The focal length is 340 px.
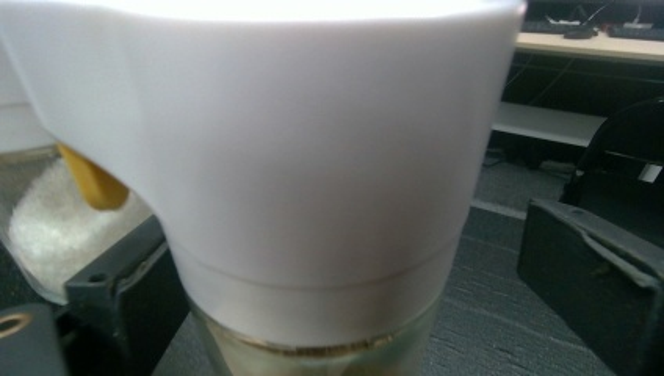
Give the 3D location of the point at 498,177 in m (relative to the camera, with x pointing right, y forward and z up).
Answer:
(0.813, 1.649, 0.048)

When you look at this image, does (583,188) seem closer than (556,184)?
Yes

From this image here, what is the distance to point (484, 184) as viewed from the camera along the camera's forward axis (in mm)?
1613

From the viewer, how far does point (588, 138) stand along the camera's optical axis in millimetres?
1387

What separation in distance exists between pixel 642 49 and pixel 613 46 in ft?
0.24

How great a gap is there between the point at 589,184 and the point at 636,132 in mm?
297

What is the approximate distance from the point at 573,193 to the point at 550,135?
66.4 centimetres

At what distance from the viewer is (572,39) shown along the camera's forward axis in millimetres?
1129

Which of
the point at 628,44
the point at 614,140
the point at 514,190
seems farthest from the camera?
the point at 514,190

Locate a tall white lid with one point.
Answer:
(313, 141)

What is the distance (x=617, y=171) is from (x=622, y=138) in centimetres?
36.1

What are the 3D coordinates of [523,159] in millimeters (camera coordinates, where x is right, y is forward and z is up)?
(983, 1731, 147)

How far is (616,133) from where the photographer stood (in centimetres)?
75.3

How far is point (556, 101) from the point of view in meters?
1.48

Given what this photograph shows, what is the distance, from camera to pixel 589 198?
93.7cm

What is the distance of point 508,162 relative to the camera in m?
1.76

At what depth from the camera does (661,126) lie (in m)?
0.70

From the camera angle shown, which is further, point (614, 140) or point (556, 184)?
point (556, 184)
